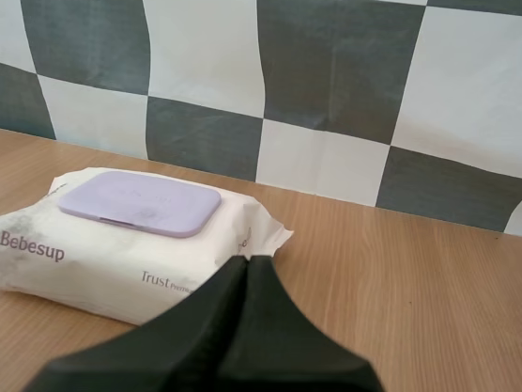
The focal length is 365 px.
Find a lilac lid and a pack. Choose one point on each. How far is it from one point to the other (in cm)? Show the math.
Lilac lid: pixel (140, 203), depth ≈ 26.7 cm
Pack: pixel (123, 241), depth ≈ 24.3 cm
Gap in the image plane ≈ 2.3 cm
Depth gap = 26.7 - 24.3 = 2.4 cm
Total distance = √(gap in the image plane² + depth gap²) = √(2.3² + 2.4²) = 3.3 cm
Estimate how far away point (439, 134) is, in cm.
39.0
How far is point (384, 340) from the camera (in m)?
0.283
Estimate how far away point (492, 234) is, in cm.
43.4
